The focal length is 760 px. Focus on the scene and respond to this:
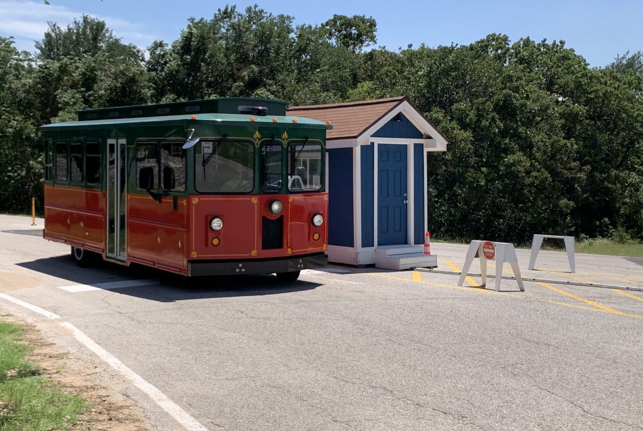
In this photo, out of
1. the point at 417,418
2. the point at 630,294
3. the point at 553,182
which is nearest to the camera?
the point at 417,418

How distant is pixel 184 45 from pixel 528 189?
20550 mm

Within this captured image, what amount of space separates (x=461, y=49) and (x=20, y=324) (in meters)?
29.8

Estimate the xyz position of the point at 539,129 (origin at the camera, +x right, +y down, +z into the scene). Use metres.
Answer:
(9.61, -3.79, 33.69)

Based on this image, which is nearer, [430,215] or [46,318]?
[46,318]

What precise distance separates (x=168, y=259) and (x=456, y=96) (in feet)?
84.9

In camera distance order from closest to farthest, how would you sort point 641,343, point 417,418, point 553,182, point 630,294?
point 417,418 < point 641,343 < point 630,294 < point 553,182

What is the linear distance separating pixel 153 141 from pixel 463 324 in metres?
5.91

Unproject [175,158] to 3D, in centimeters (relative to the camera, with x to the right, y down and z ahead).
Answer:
(-226, -88, 1185)

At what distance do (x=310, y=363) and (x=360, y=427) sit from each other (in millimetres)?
1992

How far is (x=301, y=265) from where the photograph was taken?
41.0 ft

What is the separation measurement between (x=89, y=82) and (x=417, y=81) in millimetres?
16630

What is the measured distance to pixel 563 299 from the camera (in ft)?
37.9

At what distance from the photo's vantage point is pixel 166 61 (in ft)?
135

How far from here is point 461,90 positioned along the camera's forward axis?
35562 mm

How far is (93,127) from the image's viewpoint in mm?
13938

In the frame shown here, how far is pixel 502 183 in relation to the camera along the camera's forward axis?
1283 inches

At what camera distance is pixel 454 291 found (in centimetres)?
1228

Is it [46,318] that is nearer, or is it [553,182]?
[46,318]

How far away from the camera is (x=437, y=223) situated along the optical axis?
34.2 m

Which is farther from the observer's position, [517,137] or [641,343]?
[517,137]

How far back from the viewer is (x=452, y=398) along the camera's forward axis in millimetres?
6414

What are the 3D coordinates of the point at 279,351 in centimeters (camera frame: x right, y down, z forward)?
(-45, 144, 809)
